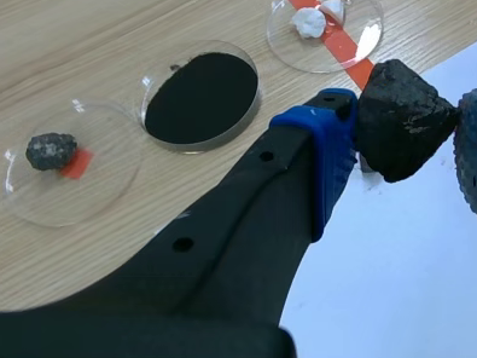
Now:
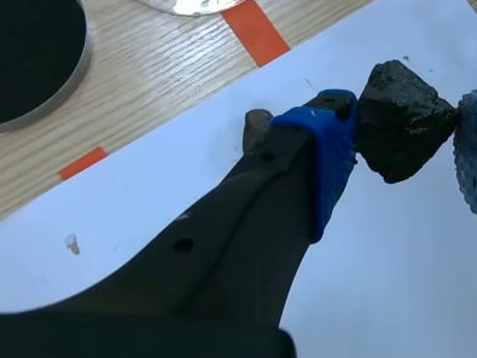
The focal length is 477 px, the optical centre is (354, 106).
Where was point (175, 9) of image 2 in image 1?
[314, 69]
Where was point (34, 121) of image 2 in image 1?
[226, 142]
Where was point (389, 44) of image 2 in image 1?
[475, 81]
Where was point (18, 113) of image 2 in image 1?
[217, 136]
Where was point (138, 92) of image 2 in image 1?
hidden
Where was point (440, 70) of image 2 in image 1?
out of view
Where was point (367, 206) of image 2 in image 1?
[459, 202]
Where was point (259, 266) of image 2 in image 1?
on the gripper
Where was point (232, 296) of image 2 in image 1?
on the gripper
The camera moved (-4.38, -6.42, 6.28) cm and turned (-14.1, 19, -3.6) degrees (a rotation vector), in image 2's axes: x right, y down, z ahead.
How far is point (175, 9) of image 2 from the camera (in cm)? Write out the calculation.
Match in image 1: (314, 69)
Lens distortion: small
Corrected for the turn = (314, 69) rotated by (14.1, -19, 3.6) degrees = (143, -73)
Parallax in y = -73 - 9 = -82 px
Pixels from centre = -73 - 106 = -179 px
Depth = (focal length * move down - pixels from centre * move ahead) / parallax = (477 * (-6.42) - (-179) * 6.28) / (-82) = (-3062.34 - (-1124.12)) / (-82) = -1938.22 / (-82) = 23.6 cm
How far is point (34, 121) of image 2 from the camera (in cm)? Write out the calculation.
Match in image 1: (226, 142)
Lens distortion: too large to triangulate
Estimated depth ~ 20.6 cm
